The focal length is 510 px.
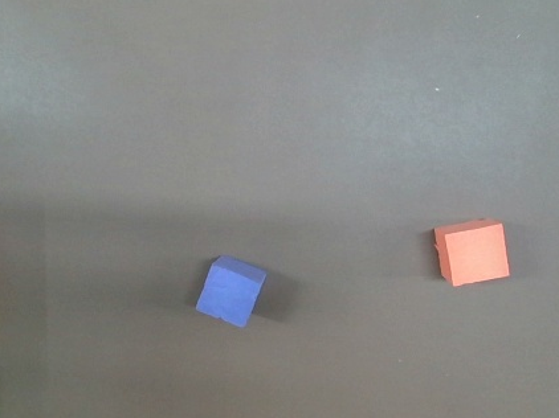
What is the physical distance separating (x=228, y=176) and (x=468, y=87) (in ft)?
0.96

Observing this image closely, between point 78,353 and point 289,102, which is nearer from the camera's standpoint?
point 289,102

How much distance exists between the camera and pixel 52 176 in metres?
0.65

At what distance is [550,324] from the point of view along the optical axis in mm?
598

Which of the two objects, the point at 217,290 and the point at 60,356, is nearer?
the point at 217,290

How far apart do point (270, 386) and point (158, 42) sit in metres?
0.44

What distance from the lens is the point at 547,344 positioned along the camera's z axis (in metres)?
0.60

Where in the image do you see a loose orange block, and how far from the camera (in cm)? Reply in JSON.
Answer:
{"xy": [474, 253], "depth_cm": 54.4}

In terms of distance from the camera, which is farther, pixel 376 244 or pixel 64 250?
pixel 64 250

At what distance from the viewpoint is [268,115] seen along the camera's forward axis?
61.2 cm

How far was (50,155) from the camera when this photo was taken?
2.121 ft

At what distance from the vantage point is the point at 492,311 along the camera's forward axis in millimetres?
605

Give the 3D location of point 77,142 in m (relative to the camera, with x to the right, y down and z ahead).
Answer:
(-0.246, -0.081, 0.641)

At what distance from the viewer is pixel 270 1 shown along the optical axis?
1.964 feet

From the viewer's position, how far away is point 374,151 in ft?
1.98

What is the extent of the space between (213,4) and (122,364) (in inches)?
18.14

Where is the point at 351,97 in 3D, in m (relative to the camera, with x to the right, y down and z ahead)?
(0.083, -0.128, 0.599)

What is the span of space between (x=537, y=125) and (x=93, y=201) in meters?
0.53

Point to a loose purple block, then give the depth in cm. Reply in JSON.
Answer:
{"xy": [229, 292], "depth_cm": 57.9}
